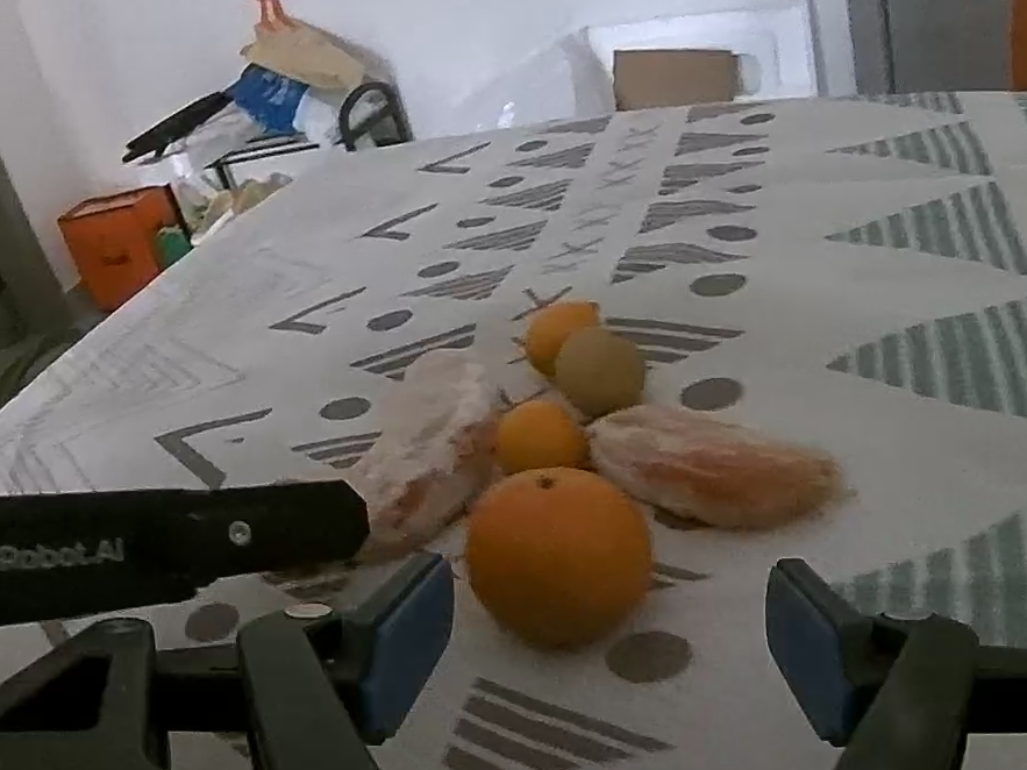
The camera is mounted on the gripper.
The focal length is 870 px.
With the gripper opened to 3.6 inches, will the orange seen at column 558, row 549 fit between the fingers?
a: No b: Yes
b
